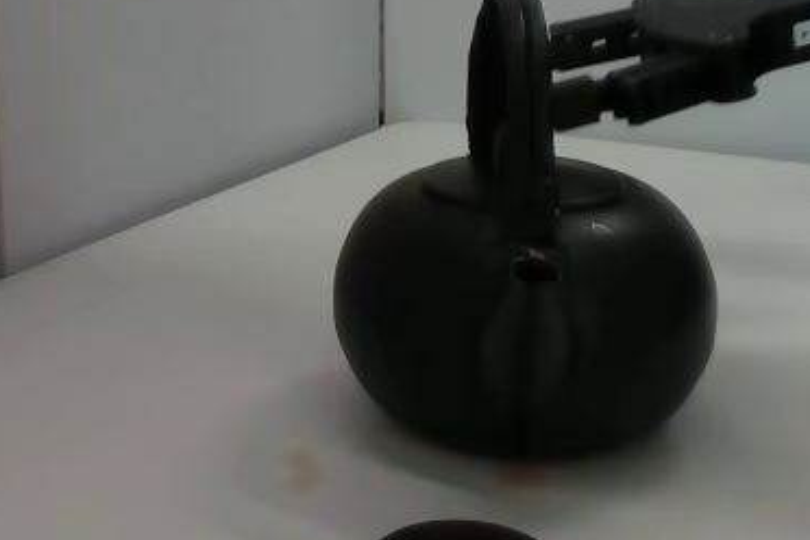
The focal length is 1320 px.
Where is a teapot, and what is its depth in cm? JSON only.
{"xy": [525, 297], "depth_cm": 40.8}
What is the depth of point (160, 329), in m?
0.574
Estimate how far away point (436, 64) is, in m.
0.954
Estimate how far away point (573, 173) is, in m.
0.459
